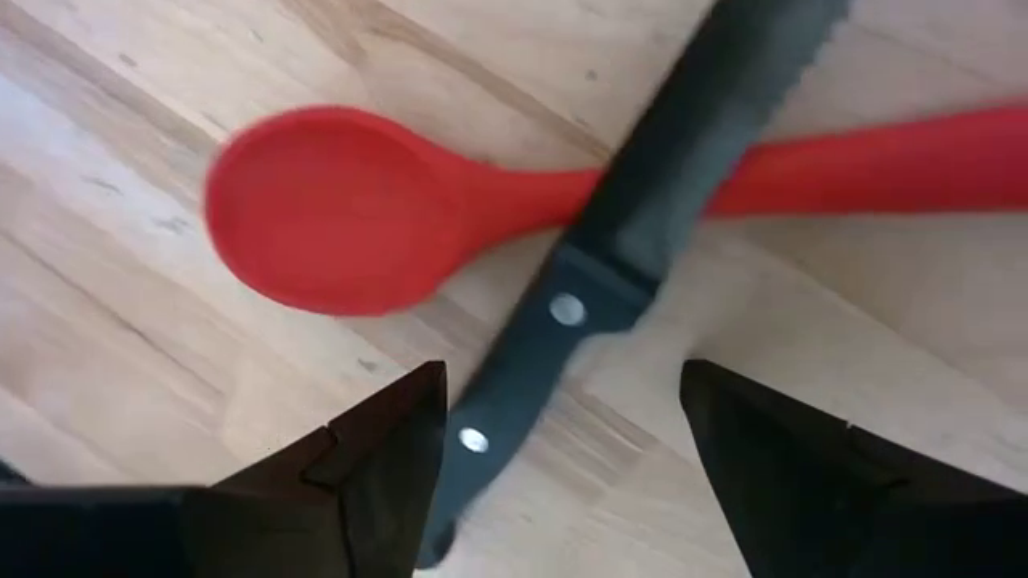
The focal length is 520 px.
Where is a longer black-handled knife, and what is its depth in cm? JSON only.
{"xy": [750, 48], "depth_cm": 6.9}
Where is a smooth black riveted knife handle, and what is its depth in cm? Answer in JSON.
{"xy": [580, 304], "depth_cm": 8.7}
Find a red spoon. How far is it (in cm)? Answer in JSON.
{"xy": [355, 211], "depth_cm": 9.1}
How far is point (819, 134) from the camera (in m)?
0.07
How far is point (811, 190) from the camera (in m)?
0.07
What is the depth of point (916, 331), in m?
0.08
